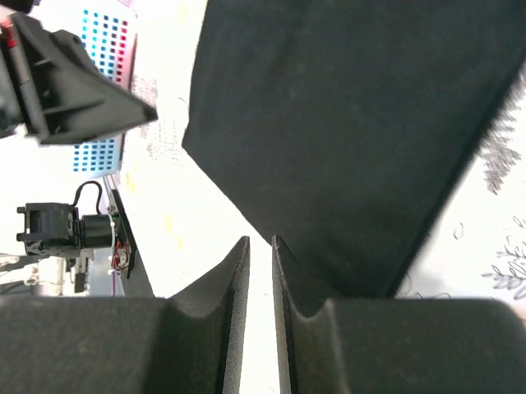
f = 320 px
distance from fingertips to the black cloth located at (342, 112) (m): 0.077
